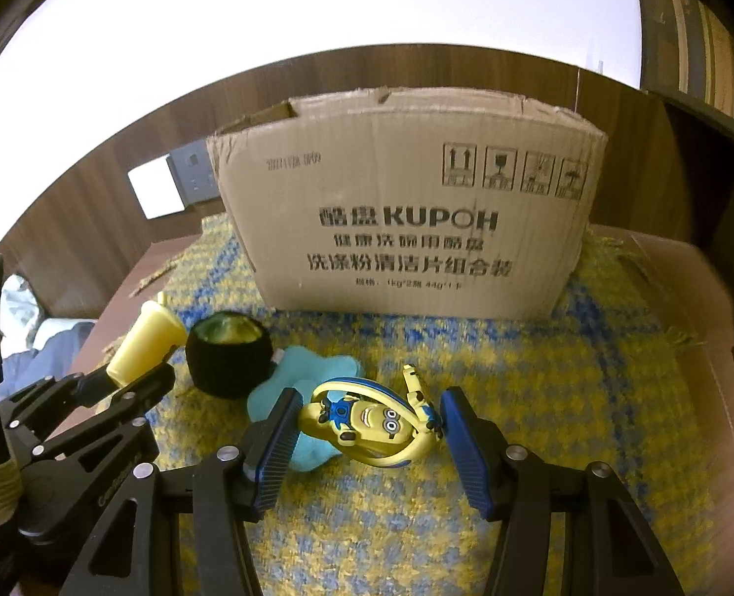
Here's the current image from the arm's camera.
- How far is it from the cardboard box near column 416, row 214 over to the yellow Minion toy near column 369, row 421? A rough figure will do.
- About 11 cm, straight-line.
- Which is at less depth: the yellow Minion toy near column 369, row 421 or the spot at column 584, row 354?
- The yellow Minion toy near column 369, row 421 is nearer.
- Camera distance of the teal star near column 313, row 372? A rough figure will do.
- The depth is 18 cm.
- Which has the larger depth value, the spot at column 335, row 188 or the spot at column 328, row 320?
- Looks like the spot at column 328, row 320.
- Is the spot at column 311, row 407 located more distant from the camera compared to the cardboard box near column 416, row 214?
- nope
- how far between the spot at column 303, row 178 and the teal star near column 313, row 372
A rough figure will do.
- About 11 cm.
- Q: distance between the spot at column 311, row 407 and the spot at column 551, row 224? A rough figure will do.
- About 16 cm, straight-line.
